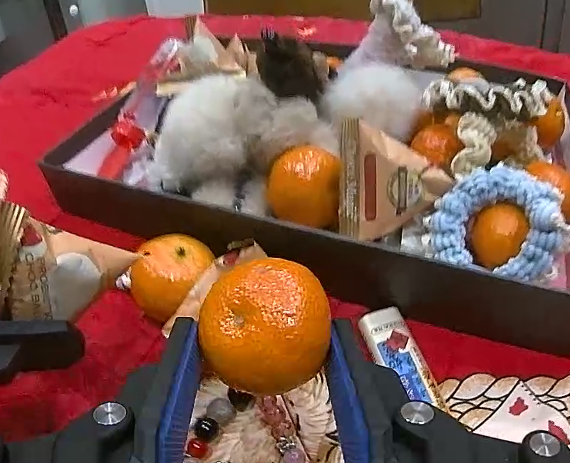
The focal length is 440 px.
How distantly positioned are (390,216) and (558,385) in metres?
0.11

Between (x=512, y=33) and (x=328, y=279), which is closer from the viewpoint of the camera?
(x=328, y=279)

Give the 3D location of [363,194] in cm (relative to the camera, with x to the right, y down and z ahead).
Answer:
(3.5, -1.6, 19.6)

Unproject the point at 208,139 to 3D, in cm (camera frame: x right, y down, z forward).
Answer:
(-3.6, -4.4, 20.5)

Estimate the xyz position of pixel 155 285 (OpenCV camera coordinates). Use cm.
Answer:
(-5.5, 2.3, 18.2)

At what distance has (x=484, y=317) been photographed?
0.17 metres

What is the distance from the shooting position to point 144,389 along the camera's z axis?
3.50 inches

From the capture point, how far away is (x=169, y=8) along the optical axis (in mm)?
1879

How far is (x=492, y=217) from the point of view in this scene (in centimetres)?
18.0

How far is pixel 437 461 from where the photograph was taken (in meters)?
0.07

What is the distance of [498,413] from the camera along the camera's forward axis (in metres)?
0.15

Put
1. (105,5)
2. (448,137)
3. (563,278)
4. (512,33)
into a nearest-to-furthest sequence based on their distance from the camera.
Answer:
(563,278)
(448,137)
(512,33)
(105,5)

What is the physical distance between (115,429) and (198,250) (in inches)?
4.84

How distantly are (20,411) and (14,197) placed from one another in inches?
7.25

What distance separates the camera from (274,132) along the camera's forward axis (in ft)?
0.70

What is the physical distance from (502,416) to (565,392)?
1.24 inches

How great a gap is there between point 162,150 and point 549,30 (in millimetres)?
1174

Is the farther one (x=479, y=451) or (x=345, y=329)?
(x=345, y=329)

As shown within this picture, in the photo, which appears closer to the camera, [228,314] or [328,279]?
[228,314]

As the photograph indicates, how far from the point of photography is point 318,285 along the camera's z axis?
11.5cm

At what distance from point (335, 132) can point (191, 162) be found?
0.08m

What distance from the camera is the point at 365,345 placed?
0.18 meters

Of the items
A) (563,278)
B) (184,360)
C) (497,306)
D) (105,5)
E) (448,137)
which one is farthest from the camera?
(105,5)
